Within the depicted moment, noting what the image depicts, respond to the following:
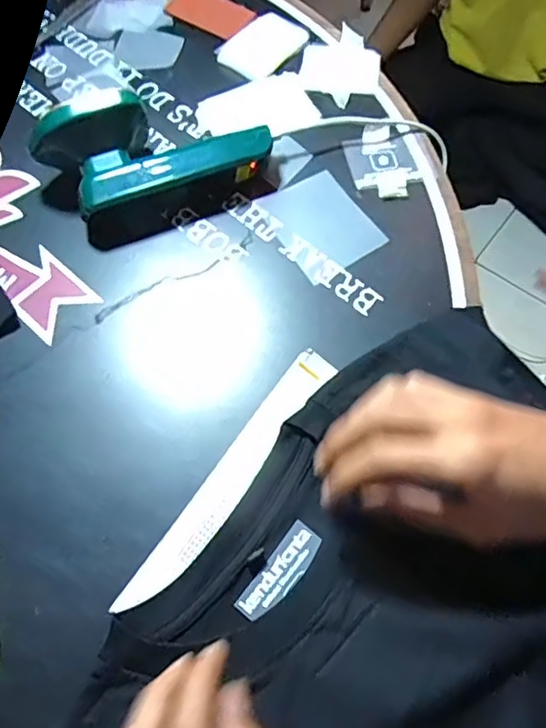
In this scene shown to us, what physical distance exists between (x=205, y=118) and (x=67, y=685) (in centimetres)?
45.7

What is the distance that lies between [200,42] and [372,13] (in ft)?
3.731

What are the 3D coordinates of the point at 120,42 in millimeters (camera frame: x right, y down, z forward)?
(-153, -323, 579)

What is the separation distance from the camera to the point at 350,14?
1513 millimetres

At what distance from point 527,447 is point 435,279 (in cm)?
20.0

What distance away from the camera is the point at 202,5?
23.55 inches

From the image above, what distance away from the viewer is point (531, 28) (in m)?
0.989

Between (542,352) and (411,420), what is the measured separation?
0.828 metres

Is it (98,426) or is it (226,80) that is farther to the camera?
(226,80)

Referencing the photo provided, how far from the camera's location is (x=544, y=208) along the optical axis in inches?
42.20

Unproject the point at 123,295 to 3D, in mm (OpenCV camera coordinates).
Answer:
(-117, -54, 454)

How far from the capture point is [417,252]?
0.475 m

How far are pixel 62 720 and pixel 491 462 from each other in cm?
28.5

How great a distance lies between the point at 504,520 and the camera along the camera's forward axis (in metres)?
0.314

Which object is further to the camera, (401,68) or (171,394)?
(401,68)

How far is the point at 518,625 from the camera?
330mm

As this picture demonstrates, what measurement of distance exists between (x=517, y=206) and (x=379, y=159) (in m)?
0.723

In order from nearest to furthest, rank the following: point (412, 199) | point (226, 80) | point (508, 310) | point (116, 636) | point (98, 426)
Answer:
point (116, 636) → point (98, 426) → point (412, 199) → point (226, 80) → point (508, 310)

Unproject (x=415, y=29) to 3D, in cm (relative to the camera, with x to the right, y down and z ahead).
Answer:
(29.4, -69.0, 119.1)

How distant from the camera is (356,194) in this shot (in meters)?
0.498

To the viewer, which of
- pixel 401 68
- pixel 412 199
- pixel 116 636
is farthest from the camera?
pixel 401 68

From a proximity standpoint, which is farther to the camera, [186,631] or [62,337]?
[62,337]

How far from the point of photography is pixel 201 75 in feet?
1.847
